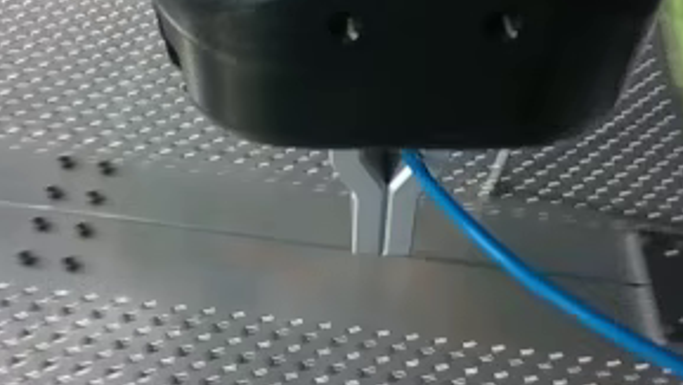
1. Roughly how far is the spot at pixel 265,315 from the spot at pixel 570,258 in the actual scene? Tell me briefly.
Best guess: 23.8 cm.
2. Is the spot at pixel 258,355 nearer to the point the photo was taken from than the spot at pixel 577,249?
Yes
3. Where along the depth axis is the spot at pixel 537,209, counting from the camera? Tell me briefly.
About 58.2 cm from the camera.
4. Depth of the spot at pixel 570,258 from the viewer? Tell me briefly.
Looks like 55.3 cm.
